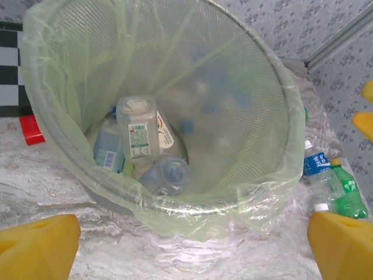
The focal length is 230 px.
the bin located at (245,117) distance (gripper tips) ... 0.255 m
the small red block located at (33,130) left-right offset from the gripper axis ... left 0.276 m
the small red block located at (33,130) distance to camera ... 0.392 m
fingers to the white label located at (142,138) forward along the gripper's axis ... 0.238 m
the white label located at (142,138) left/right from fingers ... left 0.072 m
